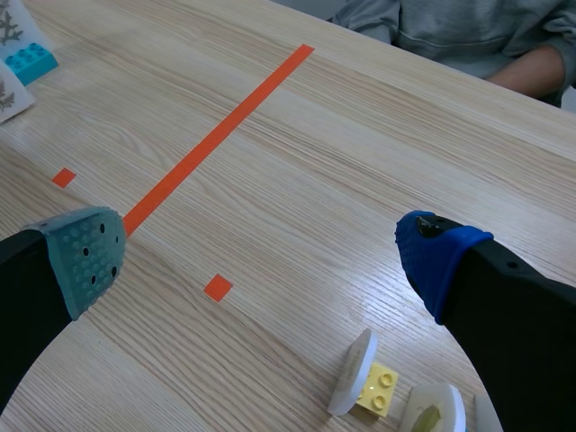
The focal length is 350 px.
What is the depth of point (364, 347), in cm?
21.8
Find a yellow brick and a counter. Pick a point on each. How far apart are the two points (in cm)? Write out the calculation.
Yellow brick: at (380, 390), depth ≈ 25.6 cm
Counter: at (360, 180), depth ≈ 36.9 cm
Gap in the image plane ≈ 16.5 cm
Depth gap = 36.9 - 25.6 = 11.3 cm
Total distance = √(gap in the image plane² + depth gap²) = √(16.5² + 11.3²) = 20.0 cm
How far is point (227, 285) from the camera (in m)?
0.316
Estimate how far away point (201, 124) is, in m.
0.409
